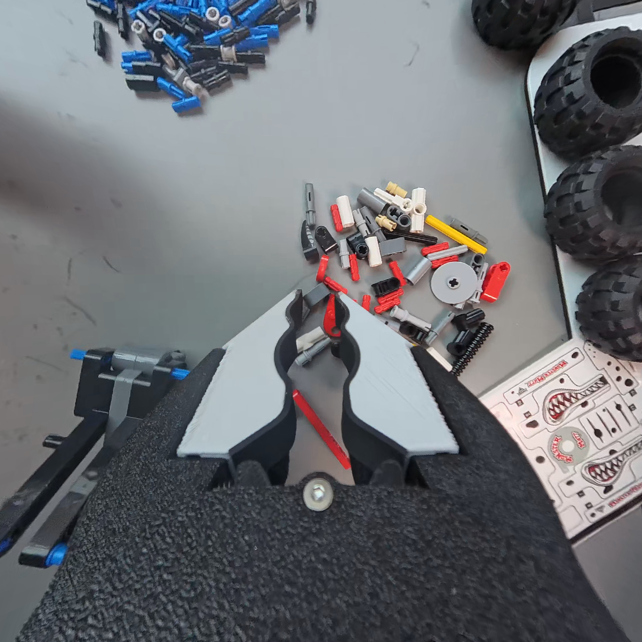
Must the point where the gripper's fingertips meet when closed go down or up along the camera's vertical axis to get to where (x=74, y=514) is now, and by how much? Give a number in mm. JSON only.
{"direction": "down", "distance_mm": 81}

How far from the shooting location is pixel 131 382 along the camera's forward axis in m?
0.12

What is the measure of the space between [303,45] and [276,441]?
0.695 feet

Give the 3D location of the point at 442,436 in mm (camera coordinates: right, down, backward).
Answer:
(30, 29, -67)

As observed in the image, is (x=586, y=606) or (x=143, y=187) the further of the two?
(x=143, y=187)

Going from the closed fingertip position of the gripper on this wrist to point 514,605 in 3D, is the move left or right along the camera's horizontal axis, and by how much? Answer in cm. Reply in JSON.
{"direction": "right", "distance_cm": 2.8}

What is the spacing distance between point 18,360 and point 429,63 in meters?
0.30

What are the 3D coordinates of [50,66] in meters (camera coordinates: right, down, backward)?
(-0.158, -0.149, -0.158)

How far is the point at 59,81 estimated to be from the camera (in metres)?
0.16

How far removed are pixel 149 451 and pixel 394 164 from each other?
17.7cm

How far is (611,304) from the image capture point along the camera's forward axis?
13.3cm

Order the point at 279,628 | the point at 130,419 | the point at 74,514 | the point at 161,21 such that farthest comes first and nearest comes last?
the point at 161,21, the point at 130,419, the point at 74,514, the point at 279,628

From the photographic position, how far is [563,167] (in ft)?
0.51

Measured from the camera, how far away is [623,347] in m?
0.14

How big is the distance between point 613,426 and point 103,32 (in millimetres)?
373

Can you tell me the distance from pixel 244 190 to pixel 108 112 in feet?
0.30

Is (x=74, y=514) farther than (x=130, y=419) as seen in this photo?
No

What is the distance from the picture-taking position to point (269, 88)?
15.8 centimetres

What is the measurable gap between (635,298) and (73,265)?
0.30 metres

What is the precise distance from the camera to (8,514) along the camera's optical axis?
0.09 m

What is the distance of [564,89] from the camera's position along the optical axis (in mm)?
132

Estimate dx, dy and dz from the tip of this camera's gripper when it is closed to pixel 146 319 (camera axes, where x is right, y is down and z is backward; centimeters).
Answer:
(-10.4, 1.4, -0.8)

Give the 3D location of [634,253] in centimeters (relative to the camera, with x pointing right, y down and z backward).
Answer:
(15.8, -3.4, -13.6)

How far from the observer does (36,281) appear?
0.16 meters

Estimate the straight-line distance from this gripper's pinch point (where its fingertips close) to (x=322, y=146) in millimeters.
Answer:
89

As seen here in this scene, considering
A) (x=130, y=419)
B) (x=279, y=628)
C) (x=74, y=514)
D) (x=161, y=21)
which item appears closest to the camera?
(x=279, y=628)

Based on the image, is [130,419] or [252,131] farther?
[252,131]
